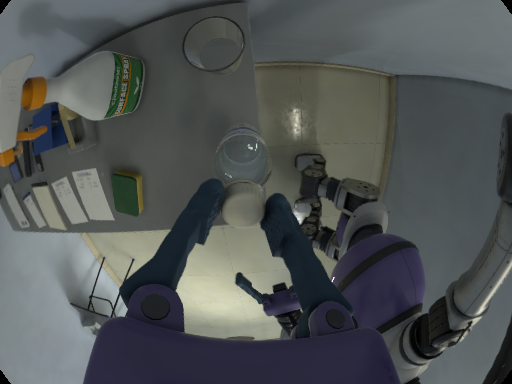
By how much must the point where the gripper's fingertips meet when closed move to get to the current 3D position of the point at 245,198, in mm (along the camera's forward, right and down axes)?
(-14, 3, -5)

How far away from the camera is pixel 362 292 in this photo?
1.348 feet

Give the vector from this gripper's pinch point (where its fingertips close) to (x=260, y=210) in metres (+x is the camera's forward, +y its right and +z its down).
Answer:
(-0.009, 0.012, 0.004)

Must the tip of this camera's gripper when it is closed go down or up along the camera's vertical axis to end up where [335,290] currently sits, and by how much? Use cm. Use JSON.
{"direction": "down", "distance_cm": 3.6}

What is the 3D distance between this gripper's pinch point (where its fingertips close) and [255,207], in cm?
1.4

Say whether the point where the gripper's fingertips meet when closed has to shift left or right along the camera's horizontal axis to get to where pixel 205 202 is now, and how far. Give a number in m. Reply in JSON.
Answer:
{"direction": "left", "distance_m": 0.019}

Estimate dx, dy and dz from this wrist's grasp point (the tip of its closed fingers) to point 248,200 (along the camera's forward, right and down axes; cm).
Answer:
(-1.3, 0.5, -0.3)

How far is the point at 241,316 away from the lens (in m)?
2.210

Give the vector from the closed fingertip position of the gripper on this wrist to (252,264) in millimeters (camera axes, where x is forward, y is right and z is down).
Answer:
(1517, -23, 663)

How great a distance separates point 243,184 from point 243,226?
30 mm

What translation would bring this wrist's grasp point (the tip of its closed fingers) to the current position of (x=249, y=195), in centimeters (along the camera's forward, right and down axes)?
(-1.5, 0.5, -0.7)

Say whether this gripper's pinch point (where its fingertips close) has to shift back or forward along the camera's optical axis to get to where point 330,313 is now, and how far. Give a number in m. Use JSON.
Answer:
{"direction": "back", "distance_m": 0.077}

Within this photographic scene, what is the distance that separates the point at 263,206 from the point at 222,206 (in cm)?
2.7

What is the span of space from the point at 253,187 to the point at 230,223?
0.030 meters

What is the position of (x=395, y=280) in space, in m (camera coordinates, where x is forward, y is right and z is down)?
(0.364, 0.372, 0.236)

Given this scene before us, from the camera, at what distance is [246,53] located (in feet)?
0.837

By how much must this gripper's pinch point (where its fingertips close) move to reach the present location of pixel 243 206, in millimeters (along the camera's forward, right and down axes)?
(-11, 1, 1)

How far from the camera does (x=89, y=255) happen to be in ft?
4.540

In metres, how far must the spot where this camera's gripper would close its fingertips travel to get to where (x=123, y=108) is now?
0.267

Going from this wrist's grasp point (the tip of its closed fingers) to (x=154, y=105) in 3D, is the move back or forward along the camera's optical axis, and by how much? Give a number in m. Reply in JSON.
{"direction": "forward", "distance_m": 0.147}
